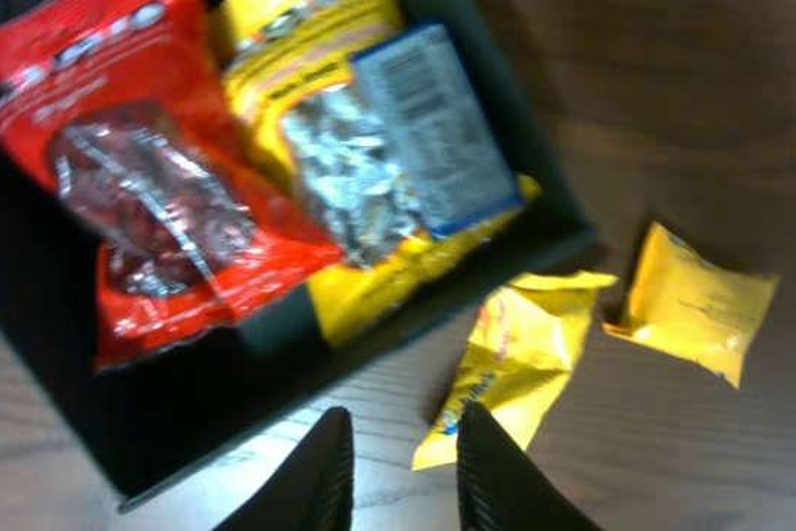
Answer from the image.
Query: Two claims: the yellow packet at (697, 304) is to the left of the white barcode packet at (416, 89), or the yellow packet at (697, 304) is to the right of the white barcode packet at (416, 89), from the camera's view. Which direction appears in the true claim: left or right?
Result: right
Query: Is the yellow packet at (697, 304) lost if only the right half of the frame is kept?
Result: no
